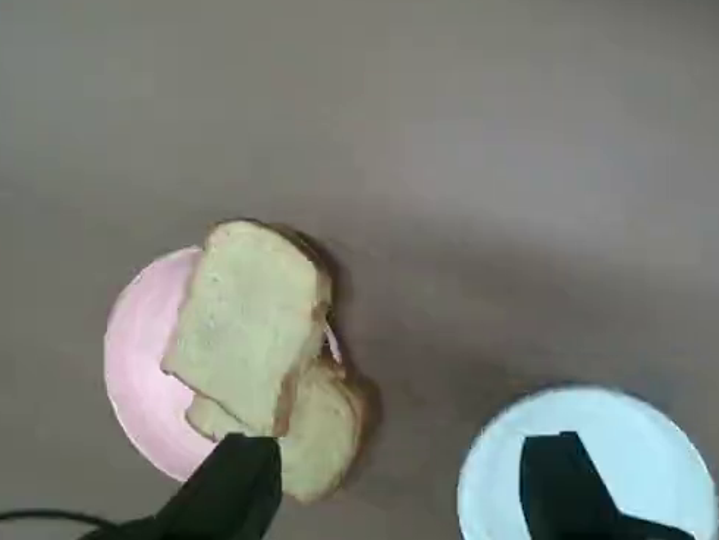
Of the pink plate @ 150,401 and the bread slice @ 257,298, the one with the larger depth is the pink plate.
